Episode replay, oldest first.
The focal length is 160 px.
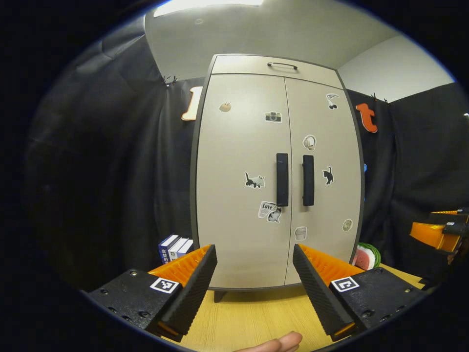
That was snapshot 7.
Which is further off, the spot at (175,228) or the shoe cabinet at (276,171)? the spot at (175,228)
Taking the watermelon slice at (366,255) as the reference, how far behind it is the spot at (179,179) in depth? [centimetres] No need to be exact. 44 centimetres
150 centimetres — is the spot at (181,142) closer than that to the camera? yes
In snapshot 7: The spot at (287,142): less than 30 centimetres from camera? no
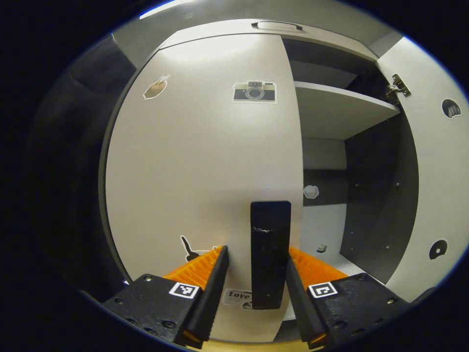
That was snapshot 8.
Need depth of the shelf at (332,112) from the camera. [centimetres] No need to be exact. 22 centimetres
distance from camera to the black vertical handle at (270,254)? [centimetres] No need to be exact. 11 centimetres
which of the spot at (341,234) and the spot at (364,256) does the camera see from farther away the spot at (341,234)
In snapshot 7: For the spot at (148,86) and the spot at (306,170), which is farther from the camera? the spot at (148,86)
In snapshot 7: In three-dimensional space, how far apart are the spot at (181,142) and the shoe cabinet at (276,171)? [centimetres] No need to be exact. 70 centimetres
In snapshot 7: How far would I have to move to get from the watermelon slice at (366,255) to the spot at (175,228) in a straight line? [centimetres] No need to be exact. 104 centimetres
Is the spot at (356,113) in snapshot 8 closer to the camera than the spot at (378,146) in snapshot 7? yes
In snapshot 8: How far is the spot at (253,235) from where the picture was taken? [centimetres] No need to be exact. 11 centimetres
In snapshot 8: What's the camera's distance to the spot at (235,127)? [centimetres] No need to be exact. 15 centimetres
